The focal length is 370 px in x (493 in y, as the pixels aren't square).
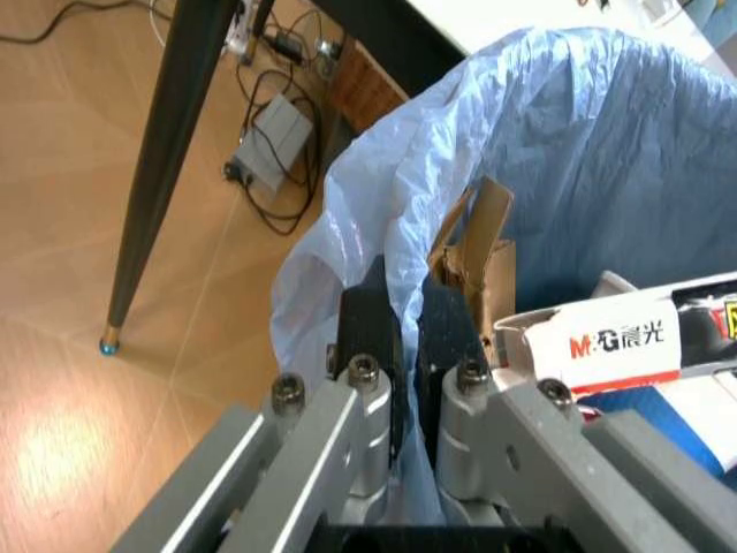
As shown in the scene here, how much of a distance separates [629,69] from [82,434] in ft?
2.865

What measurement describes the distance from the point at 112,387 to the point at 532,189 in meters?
0.818

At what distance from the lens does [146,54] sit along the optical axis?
1002 mm

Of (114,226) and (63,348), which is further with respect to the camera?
(114,226)

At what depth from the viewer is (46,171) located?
2.582ft

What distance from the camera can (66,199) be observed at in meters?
0.789

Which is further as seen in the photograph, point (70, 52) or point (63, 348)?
point (70, 52)

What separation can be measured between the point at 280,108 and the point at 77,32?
51.1 cm

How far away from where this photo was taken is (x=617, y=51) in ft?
0.540

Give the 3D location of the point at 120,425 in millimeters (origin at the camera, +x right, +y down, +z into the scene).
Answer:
(-480, 212, 715)

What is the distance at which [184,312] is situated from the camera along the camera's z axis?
0.845m

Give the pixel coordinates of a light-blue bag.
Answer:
(575, 149)

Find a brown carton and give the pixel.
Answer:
(484, 248)

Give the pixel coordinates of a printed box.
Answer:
(609,340)

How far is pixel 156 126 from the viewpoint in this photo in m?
0.413

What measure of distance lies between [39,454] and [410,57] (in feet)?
2.603

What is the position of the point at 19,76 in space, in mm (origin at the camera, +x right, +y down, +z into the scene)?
(-774, -339, 816)

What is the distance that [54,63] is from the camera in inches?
34.04

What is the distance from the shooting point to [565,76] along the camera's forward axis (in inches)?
6.39
